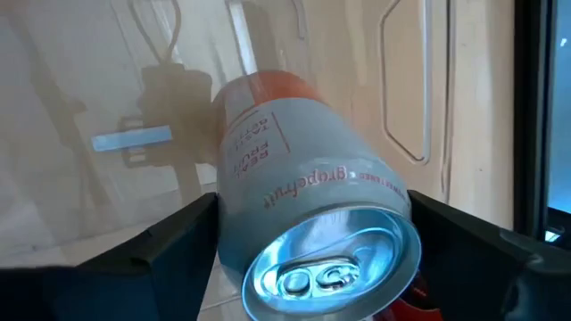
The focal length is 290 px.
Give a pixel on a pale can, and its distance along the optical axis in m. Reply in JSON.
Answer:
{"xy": [303, 241], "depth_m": 0.082}

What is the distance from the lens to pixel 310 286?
9.2cm

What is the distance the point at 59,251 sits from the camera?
18.2cm

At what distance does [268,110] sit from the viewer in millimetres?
111

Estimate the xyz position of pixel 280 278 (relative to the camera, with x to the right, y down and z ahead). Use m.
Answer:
(-0.001, 0.035, 0.086)

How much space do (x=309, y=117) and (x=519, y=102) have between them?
0.878ft

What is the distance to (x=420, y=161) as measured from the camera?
25.5 centimetres

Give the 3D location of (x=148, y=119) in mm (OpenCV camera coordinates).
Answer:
(-86, -26, 182)

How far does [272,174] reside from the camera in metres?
0.084

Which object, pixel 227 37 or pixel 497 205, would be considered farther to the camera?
pixel 497 205

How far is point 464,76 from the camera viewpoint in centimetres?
25.0

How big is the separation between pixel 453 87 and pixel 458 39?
1.54 inches

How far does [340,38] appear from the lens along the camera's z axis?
0.210 metres

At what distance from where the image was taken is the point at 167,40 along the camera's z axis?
0.578ft

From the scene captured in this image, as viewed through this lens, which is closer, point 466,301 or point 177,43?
point 466,301

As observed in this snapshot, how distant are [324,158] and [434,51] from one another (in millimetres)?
207

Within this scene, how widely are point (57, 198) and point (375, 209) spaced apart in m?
0.191

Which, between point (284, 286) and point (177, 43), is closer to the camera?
point (284, 286)
